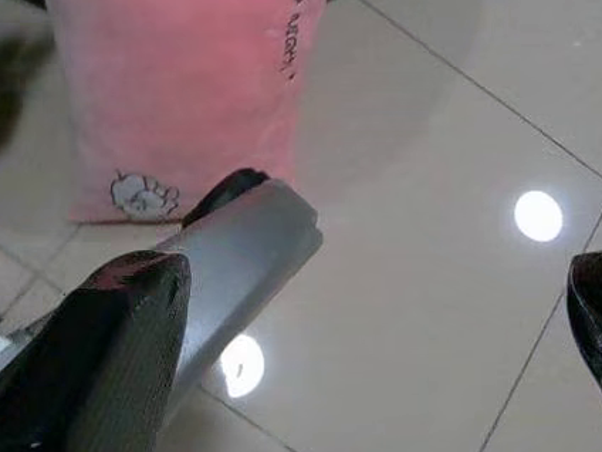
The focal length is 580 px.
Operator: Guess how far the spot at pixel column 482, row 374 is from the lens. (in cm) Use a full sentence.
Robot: The distance from the camera to the spot at pixel column 482, row 374 is 72 centimetres.
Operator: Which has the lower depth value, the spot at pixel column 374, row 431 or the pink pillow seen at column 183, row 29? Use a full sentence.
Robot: Looking at the spot at pixel column 374, row 431 and the pink pillow seen at column 183, row 29, the camera sits closer to the pink pillow seen at column 183, row 29.
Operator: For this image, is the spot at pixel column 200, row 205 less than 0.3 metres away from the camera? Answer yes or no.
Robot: no
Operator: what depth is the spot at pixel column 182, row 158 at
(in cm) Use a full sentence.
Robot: The spot at pixel column 182, row 158 lies at roughly 59 centimetres from the camera.
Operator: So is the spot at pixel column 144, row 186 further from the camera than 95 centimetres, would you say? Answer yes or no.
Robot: no
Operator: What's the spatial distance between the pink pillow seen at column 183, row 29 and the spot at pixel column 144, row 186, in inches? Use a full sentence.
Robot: The straight-line distance between the pink pillow seen at column 183, row 29 and the spot at pixel column 144, row 186 is 8 inches.
